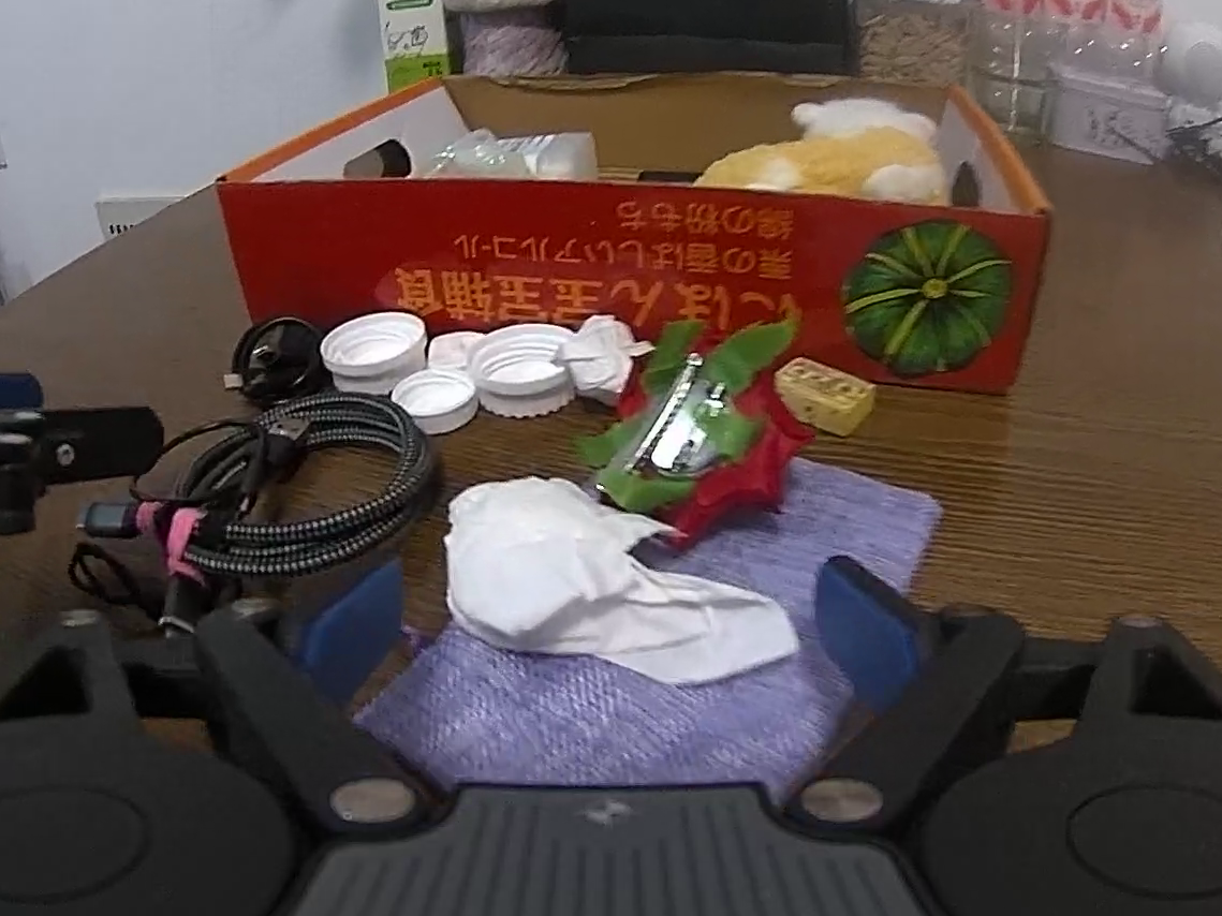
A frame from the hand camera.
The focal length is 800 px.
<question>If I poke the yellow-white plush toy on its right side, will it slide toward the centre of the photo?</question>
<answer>Yes.</answer>
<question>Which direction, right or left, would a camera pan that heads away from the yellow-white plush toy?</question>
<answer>Left.</answer>
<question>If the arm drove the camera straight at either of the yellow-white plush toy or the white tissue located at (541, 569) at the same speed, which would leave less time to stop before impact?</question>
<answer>The white tissue.</answer>
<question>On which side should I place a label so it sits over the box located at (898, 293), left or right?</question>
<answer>Right.</answer>
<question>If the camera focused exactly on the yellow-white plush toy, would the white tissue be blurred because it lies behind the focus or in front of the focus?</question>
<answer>In front of the focus.</answer>
